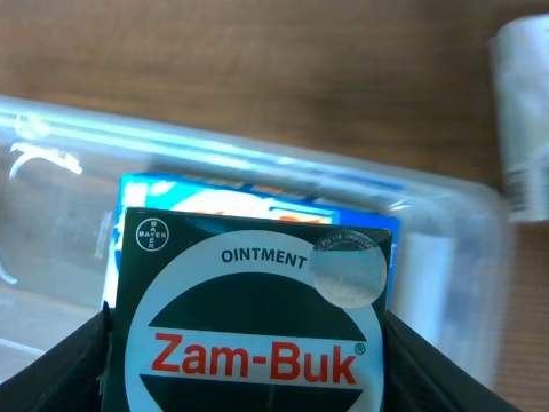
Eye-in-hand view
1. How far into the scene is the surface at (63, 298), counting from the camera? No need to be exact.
10 inches
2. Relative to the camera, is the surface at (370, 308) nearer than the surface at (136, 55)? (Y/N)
Y
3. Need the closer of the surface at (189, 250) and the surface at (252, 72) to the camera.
the surface at (189, 250)
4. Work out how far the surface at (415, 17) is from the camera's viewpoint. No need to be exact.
10 inches
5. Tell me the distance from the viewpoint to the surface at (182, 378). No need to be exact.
3 inches
